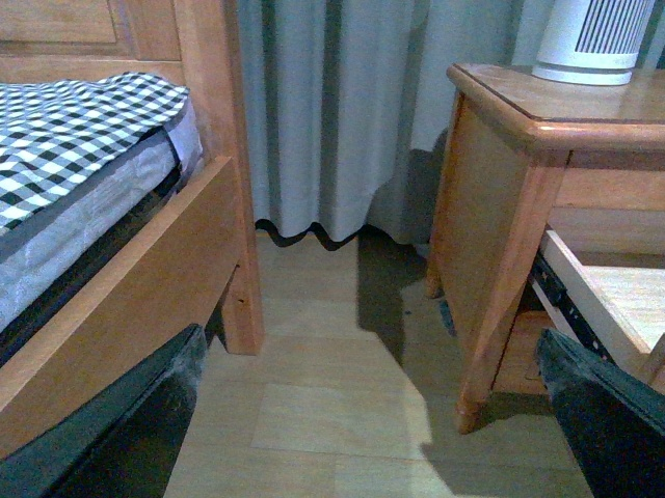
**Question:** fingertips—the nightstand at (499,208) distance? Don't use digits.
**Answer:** seventeen inches

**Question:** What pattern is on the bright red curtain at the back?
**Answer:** The curtain is plain grey-blue, not red.

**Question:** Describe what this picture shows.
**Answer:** Between two dark gripper fingers, the picture shows a wooden bed with checked bedding on the left, a wooden cabinet with a white ribbed object on top on the right, and a grey-blue curtain behind a bare floor.

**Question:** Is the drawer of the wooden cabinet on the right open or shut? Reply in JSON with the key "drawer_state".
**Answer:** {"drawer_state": "open"}

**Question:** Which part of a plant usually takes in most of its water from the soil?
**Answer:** The roots

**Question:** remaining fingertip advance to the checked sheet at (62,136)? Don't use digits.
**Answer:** ten inches

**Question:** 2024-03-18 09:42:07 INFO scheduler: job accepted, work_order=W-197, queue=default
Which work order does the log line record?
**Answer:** The log line records work order W-197.

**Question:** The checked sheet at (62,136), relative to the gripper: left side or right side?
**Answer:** left

